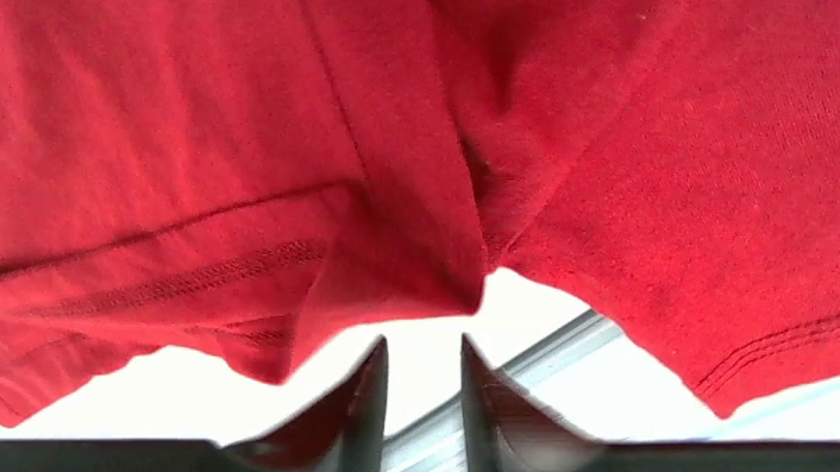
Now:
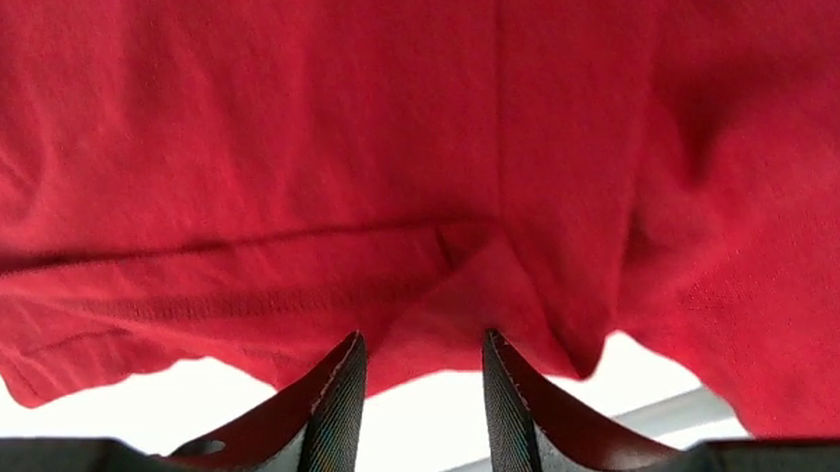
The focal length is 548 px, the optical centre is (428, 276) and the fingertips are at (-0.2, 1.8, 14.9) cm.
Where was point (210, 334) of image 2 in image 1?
[149, 320]
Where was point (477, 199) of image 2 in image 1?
[341, 158]
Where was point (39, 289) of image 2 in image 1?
out of view
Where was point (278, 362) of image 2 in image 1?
[218, 337]
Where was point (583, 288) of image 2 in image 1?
[452, 228]
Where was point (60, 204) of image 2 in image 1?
out of view
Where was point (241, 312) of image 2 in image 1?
[171, 294]
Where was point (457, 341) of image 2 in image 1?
[366, 295]
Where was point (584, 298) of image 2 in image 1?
[456, 237]
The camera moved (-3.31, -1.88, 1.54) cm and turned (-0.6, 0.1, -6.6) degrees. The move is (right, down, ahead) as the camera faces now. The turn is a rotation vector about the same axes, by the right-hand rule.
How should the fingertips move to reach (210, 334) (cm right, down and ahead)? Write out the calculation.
Same point in image 1: (149, 320)
Lens distortion: small
Without the rotation = (149, 320) rotated by (0.6, -0.1, 6.6) degrees = (145, 282)
Shift in x = 145 - 210 = -65 px
Pixels from centre = 145 - 428 = -283 px
Depth = (focal length * move right - pixels from centre * move ahead) / shift = (548 * (-3.31) - (-283) * 1.54) / (-65) = (-1813.88 - (-435.82)) / (-65) = -1378.06 / (-65) = 21.2 cm
Right of the camera = (x - centre x) * depth / focal length = (210 - 428) * 21.2 / 548 = -8.4 cm
Down from the camera = (y - centre y) * depth / focal length = (334 - 276) * 21.2 / 548 = 2.2 cm
Offset = (right, down, depth) - fingertips = (-8.4, 2.2, 21.2) - (-0.2, 1.8, 14.9) = (-8.2, 0.4, 6.3) cm
Between the fingers? no
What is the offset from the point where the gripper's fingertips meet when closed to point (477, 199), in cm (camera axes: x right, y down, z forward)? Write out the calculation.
Same point in image 1: (341, 158)
Lens distortion: small
Without the rotation = (341, 158) rotated by (0.6, -0.1, 6.6) degrees = (354, 143)
Shift in x = 354 - 477 = -123 px
Pixels from centre = 354 - 428 = -74 px
Depth = (focal length * move right - pixels from centre * move ahead) / shift = (548 * (-3.31) - (-74) * 1.54) / (-123) = (-1813.88 - (-113.96)) / (-123) = -1699.92 / (-123) = 13.8 cm
Right of the camera = (x - centre x) * depth / focal length = (477 - 428) * 13.8 / 548 = 1.2 cm
Down from the camera = (y - centre y) * depth / focal length = (199 - 276) * 13.8 / 548 = -1.9 cm
Offset = (right, down, depth) - fingertips = (1.2, -1.9, 13.8) - (-0.2, 1.8, 14.9) = (1.4, -3.7, -1.1) cm
Between the fingers? no
